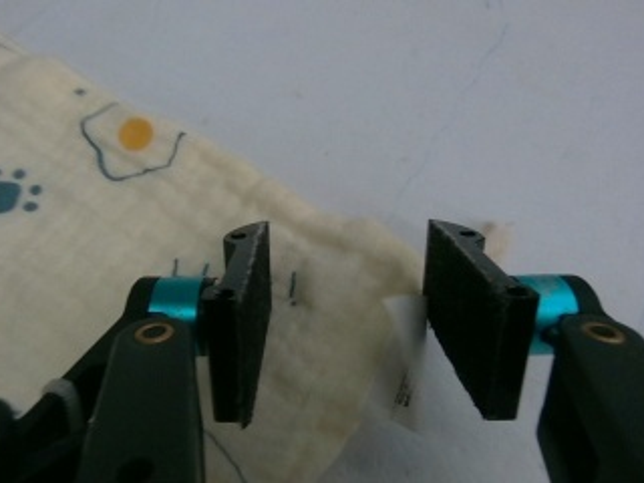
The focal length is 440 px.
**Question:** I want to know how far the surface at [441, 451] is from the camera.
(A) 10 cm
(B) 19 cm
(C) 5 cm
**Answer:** (A) 10 cm

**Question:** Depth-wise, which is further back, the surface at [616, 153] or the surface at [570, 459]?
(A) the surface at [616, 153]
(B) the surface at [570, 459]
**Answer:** (A) the surface at [616, 153]

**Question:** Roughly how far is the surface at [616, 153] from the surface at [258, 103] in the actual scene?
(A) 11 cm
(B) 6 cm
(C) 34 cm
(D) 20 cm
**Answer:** (A) 11 cm

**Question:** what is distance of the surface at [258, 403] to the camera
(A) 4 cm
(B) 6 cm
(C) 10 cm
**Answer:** (C) 10 cm

